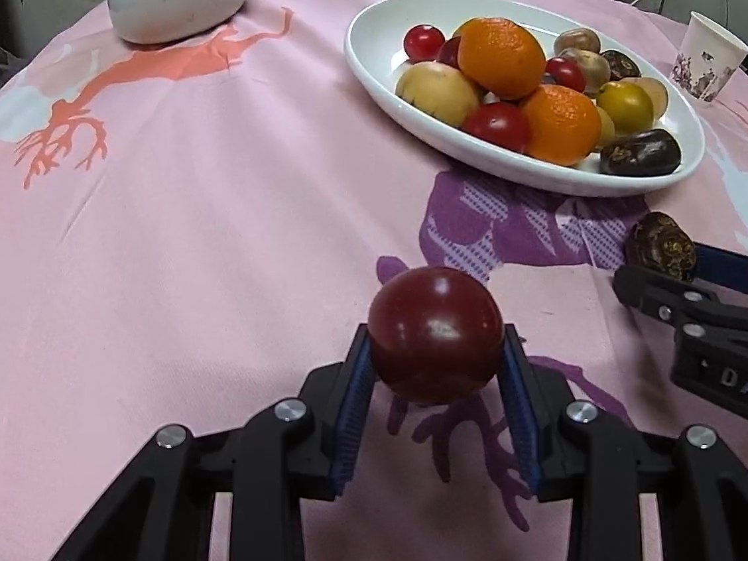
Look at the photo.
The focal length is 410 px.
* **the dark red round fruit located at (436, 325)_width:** 35 mm
